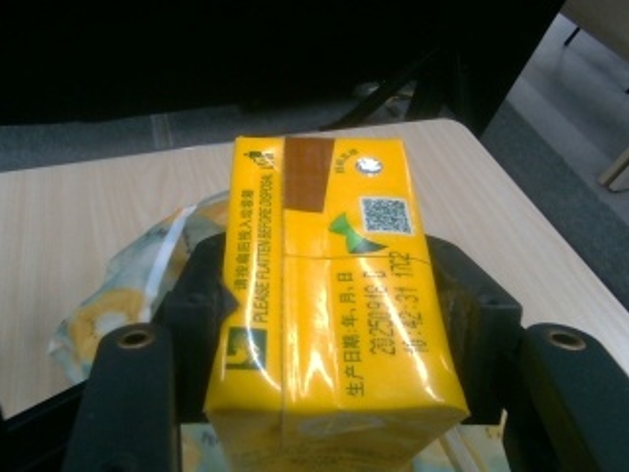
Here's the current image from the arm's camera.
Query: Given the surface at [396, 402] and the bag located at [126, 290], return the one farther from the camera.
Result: Probably the bag located at [126, 290].
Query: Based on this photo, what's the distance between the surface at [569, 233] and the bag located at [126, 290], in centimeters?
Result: Roughly 139.6 centimeters in a straight line.
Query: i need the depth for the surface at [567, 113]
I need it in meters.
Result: About 1.748 meters from the camera.
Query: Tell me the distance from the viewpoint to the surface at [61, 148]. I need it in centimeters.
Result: Depth: 122.3 centimeters.
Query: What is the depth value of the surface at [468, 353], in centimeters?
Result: Its depth is about 7.7 centimeters.
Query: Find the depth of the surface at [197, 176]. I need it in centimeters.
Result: Estimated at 39.4 centimeters.
